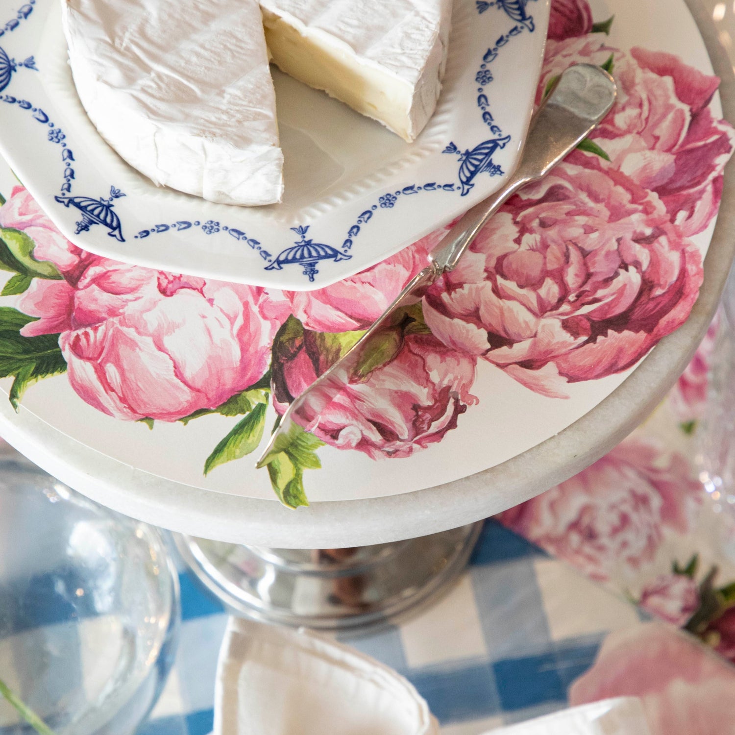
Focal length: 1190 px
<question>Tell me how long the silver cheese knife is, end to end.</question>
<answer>I'd put the silver cheese knife at 0.168 m.</answer>
